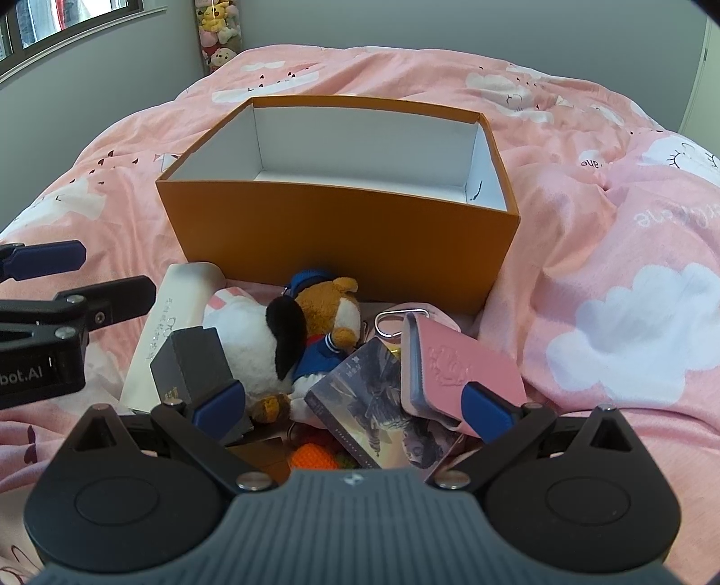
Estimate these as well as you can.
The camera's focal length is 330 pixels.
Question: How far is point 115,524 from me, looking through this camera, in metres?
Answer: 0.037

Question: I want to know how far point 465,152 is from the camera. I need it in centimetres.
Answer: 37.9

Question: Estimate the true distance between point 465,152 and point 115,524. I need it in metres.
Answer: 0.448

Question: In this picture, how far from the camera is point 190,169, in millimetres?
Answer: 295

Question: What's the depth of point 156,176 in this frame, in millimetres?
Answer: 396

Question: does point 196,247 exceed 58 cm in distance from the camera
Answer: no

